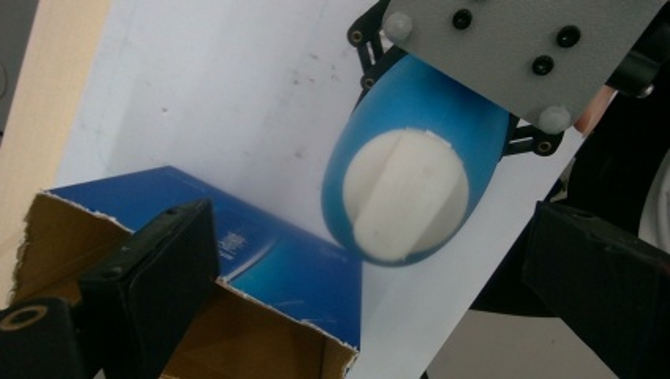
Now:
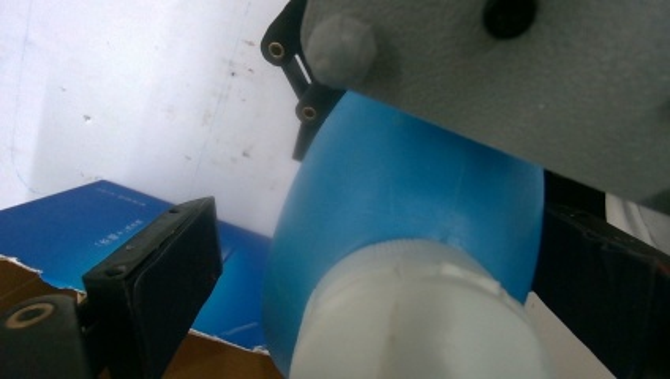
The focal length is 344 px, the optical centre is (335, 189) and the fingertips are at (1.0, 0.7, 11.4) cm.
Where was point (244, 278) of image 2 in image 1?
[289, 263]
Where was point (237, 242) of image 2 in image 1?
[281, 233]
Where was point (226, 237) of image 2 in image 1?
[271, 228]
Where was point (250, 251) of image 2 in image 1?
[293, 241]
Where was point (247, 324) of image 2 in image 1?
[295, 300]
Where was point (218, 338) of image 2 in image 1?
[272, 307]
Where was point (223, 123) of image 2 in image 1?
[281, 125]
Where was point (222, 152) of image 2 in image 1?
[276, 151]
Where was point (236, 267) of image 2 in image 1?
[282, 253]
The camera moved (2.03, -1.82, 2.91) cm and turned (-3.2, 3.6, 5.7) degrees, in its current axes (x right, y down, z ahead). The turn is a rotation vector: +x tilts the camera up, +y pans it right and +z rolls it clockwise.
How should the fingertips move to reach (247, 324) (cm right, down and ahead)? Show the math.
In image 1: (295, 300)
Lens distortion: small
Corrected for the turn = (295, 300) rotated by (3.2, -3.6, -5.7) degrees = (284, 284)
Parallax in y = 284 - 324 = -40 px
Pixels from centre = 284 - 189 = 95 px
Depth = (focal length · move down - pixels from centre · move ahead) / parallax = (344 · (-1.82) - 95 · 2.91) / (-40) = (-626.08 - 276.45) / (-40) = -902.53 / (-40) = 22.6 cm
Right of the camera = (x - centre x) · depth / focal length = (247 - 335) · 22.6 / 344 = -5.8 cm
Down from the camera = (y - centre y) · depth / focal length = (324 - 189) · 22.6 / 344 = 8.9 cm
Offset = (right, down, depth) - fingertips = (-5.8, 8.9, 22.6) - (1.0, 0.7, 11.4) = (-6.8, 8.2, 11.2) cm
Would the fingertips close on that exact spot? no
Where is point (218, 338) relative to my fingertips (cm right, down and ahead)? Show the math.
In image 1: (272, 307)
Lens distortion: small
Corrected for the turn = (272, 307) rotated by (3.2, -3.6, -5.7) degrees = (262, 294)
Parallax in x = 262 - 218 = 44 px
Pixels from centre = 262 - 335 = -73 px
Depth = (focal length · move right - pixels from centre · move ahead) / parallax = (344 · 2.03 - (-73) · 2.91) / 44 = (698.32 - (-212.43)) / 44 = 910.75 / 44 = 20.7 cm
Right of the camera = (x - centre x) · depth / focal length = (218 - 335) · 20.7 / 344 = -7.0 cm
Down from the camera = (y - centre y) · depth / focal length = (338 - 189) · 20.7 / 344 = 9.0 cm
Offset = (right, down, depth) - fingertips = (-7.0, 9.0, 20.7) - (1.0, 0.7, 11.4) = (-8.0, 8.3, 9.3) cm
Would the fingertips close on that exact spot? no
